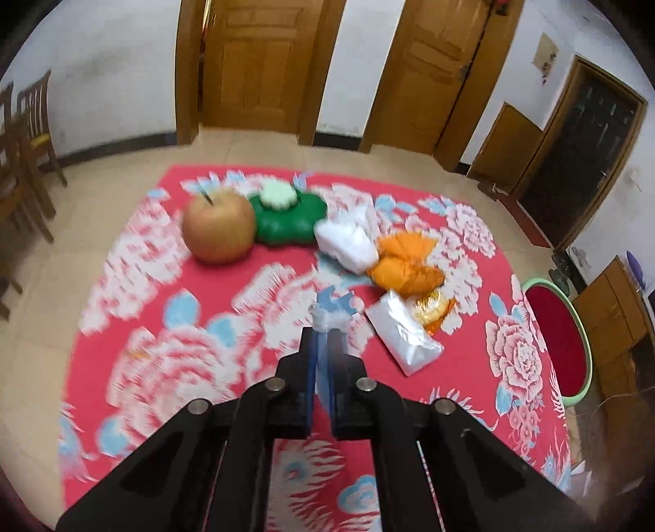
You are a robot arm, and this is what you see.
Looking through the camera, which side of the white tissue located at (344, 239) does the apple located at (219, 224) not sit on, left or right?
right

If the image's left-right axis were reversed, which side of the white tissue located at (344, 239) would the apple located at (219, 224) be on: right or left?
right

